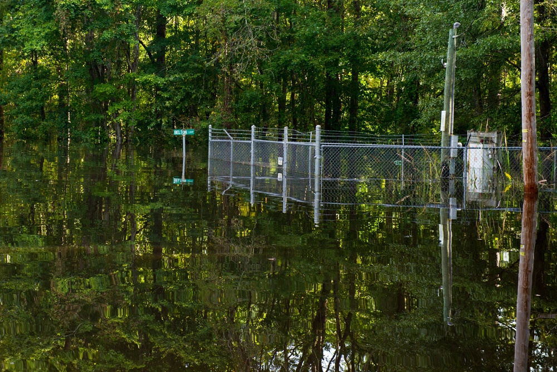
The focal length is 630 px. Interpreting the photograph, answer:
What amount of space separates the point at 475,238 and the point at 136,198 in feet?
24.9

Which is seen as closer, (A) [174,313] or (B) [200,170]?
(A) [174,313]

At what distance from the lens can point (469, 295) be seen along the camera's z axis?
6.34 metres

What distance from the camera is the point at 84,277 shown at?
21.9ft

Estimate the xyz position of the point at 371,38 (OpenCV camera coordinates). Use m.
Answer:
(5.42, -8.58, 36.50)

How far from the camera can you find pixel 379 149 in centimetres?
2702

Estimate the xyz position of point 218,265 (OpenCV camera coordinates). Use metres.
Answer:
(-0.72, 0.94, 7.43)

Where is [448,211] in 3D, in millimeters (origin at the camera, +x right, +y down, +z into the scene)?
(3354, 507, 12414)

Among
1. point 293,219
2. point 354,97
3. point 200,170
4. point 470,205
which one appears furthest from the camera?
point 354,97

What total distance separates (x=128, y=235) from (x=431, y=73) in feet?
62.1

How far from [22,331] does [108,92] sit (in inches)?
1618

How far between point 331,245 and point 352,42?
29.6m

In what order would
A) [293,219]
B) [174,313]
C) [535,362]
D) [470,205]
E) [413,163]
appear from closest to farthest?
[535,362] < [174,313] < [293,219] < [470,205] < [413,163]

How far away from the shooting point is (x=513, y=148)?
16.5 metres

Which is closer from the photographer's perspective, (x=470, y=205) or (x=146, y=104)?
(x=470, y=205)

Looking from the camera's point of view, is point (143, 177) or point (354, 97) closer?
point (143, 177)

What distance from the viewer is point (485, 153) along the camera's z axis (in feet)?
59.0

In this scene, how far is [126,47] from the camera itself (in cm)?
4862

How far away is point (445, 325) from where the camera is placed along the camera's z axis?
538cm

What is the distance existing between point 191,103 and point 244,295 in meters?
39.2

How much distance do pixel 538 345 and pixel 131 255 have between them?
16.1ft

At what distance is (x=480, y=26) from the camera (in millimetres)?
21734

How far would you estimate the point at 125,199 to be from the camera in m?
13.5
